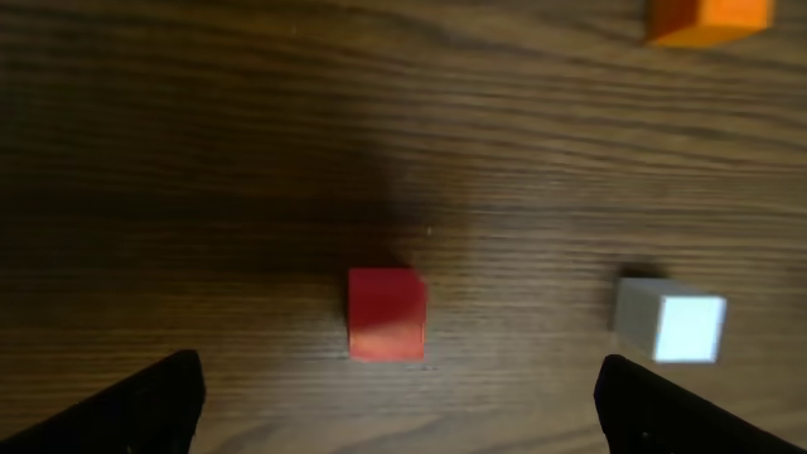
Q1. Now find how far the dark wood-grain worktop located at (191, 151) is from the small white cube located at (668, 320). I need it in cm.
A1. ~19.0 centimetres

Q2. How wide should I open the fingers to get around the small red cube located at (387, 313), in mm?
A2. ~26 millimetres

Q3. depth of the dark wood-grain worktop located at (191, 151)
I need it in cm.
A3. ~14.9 centimetres

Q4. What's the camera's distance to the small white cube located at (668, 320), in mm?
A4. ~155 millimetres

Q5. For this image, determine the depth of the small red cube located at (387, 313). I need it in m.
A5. ~0.138 metres

